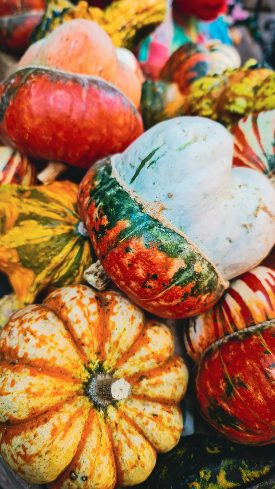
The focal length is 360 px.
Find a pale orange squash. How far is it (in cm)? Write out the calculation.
Location: (84, 56)
Opposite edges: (39, 40), (142, 79)
Apparent size = sqrt((142 - 39)^2 + (79 - 40)^2) = 110 px
True size: about 9.0 cm
Distance from the camera = focal length * true size / apparent size = 360 * 9.0 / 110 = 29.5 cm
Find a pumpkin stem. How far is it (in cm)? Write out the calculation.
Location: (107, 390)
Opposite edges: (87, 391), (130, 388)
Apparent size = sqrt((130 - 87)^2 + (391 - 388)^2) = 43 px
True size: about 2.9 cm
Distance from the camera = focal length * true size / apparent size = 360 * 2.9 / 43 = 24.3 cm
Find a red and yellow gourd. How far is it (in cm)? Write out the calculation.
Location: (186, 66)
Opposite edges: (168, 81), (205, 48)
Apparent size = sqrt((205 - 168)^2 + (81 - 48)^2) = 50 px
True size: about 5.9 cm
Distance from the camera = focal length * true size / apparent size = 360 * 5.9 / 50 = 42.5 cm
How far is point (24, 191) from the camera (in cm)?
30.5
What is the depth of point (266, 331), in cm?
25.0
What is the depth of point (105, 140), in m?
0.30
